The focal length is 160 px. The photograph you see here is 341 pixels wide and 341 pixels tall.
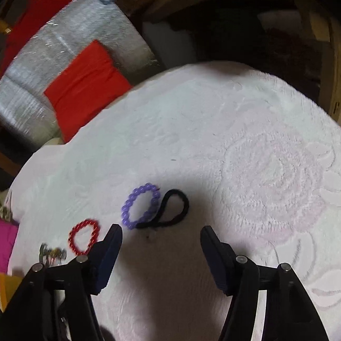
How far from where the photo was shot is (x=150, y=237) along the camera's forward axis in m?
0.166

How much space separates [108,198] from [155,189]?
3.23 inches

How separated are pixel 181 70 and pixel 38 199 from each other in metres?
0.596

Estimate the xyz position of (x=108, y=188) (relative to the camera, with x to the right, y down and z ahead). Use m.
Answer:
(-0.098, 0.027, 0.239)

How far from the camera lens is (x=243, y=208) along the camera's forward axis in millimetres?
141

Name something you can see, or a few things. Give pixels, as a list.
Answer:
- purple bracelet [130,202]
- orange box [8,286]

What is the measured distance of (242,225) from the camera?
13.3 cm

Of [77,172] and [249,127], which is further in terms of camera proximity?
[77,172]

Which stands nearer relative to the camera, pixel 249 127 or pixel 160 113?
pixel 249 127

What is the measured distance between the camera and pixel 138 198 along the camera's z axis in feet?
0.666

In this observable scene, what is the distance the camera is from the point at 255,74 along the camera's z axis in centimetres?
24.9

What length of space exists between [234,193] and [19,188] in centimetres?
83.4

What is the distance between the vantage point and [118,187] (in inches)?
9.06

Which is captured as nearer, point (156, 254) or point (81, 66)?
point (156, 254)

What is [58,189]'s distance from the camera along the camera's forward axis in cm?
33.8

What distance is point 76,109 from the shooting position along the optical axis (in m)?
0.604

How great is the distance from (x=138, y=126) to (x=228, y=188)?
0.706 feet

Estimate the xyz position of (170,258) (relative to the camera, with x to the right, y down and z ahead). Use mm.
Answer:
(1, 87, 143)
